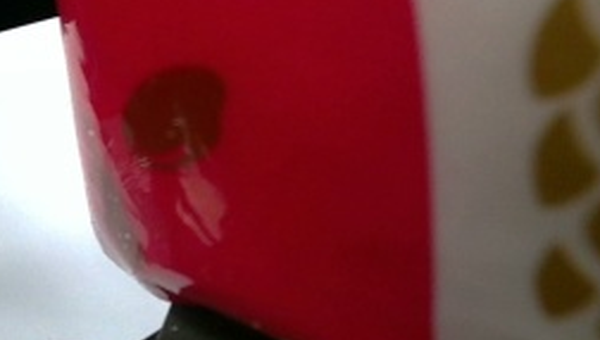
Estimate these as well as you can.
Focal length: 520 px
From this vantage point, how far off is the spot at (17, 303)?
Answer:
7.1 inches
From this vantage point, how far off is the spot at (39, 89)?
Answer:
11.4 inches
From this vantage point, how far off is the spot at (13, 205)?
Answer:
8.5 inches
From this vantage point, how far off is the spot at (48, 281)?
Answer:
7.4 inches
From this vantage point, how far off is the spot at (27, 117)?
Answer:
10.6 inches
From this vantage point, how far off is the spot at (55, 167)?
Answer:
9.3 inches
